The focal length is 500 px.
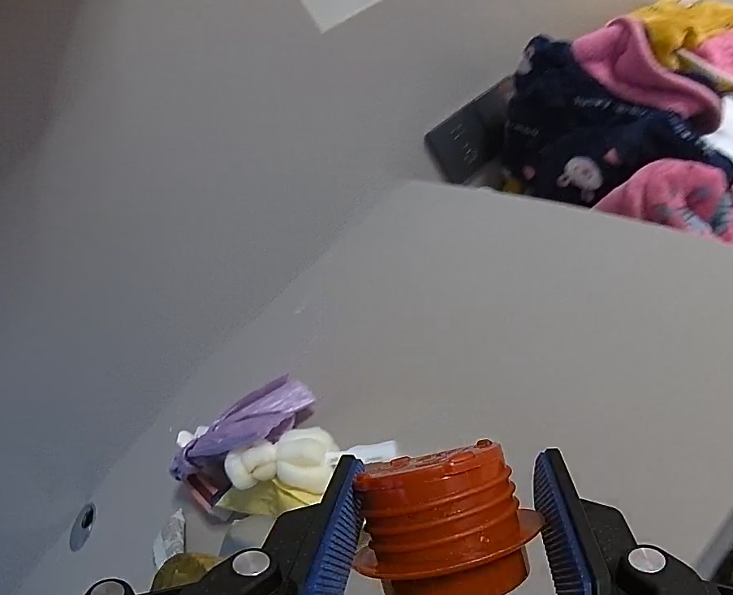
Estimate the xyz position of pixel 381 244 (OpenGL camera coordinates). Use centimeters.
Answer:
(1.6, 5.6, -53.2)

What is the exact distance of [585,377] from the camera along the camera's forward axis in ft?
0.884

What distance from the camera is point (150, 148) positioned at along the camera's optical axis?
0.465 metres

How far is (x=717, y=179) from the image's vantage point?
0.381 m

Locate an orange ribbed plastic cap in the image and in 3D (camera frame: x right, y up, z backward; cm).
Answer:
(446,541), at (1.5, -4.8, -8.9)

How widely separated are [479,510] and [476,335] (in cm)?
26.5

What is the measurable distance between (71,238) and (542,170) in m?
0.524

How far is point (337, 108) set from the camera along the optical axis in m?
0.545

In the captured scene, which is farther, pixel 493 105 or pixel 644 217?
pixel 493 105

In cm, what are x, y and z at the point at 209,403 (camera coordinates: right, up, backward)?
(-16.7, -10.6, -49.9)

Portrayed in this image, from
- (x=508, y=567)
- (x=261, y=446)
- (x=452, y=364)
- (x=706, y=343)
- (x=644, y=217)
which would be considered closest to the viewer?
(x=508, y=567)

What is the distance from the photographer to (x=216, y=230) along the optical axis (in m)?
0.524

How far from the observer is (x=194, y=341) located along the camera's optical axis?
0.545 metres

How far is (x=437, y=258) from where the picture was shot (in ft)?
1.483

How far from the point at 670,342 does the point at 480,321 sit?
0.142 meters

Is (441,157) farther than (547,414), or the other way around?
(441,157)

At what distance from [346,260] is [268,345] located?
0.126 meters

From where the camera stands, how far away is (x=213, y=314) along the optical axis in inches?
21.55
